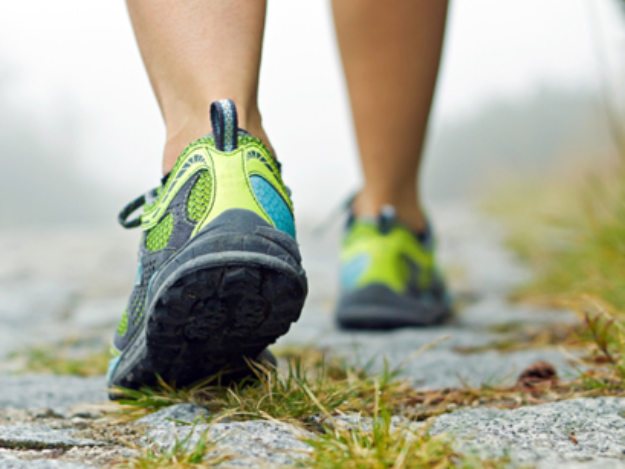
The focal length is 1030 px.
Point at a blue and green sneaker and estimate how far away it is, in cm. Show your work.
Position in the image: (211, 265)
Edges: (174, 384), (233, 103)
Size in pixels = √((233 - 174)² + (384 - 103)²) = 287 px
True size ≈ 13.5 cm
Depth = focal length · true size / size in pixels = 1030 · 13.5 / 287 = 48.4 cm
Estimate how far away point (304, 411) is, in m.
0.474
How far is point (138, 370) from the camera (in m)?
0.505
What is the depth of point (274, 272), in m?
0.461
